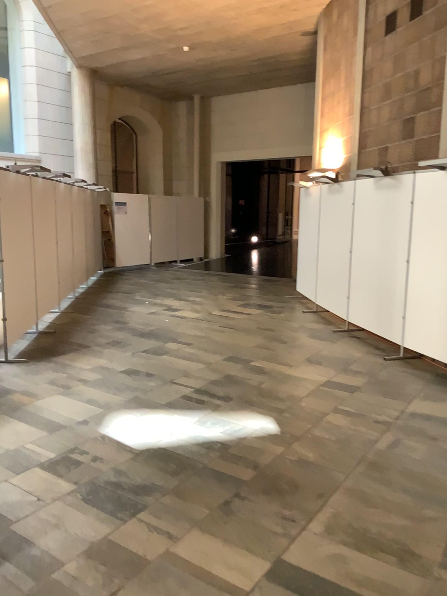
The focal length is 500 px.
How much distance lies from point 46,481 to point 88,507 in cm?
39

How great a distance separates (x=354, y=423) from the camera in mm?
3674

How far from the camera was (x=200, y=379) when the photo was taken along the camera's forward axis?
4559 millimetres

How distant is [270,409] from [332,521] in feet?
4.67

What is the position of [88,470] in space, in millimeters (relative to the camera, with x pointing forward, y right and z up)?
(2994, -810, -1081)

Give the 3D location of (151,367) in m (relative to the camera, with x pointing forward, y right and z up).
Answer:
(4.82, -0.69, -0.74)

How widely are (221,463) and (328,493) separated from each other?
69cm

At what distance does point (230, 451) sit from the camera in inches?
129

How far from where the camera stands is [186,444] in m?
3.36

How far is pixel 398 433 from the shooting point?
3.54m

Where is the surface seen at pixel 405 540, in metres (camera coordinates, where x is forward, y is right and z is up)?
(2.40, 0.88, -1.20)

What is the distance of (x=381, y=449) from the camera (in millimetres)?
3301

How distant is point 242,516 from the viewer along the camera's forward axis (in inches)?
101

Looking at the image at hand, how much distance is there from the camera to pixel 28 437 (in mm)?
3406

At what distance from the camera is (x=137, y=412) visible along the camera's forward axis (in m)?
3.85

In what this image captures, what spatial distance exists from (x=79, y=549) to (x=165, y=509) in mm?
481
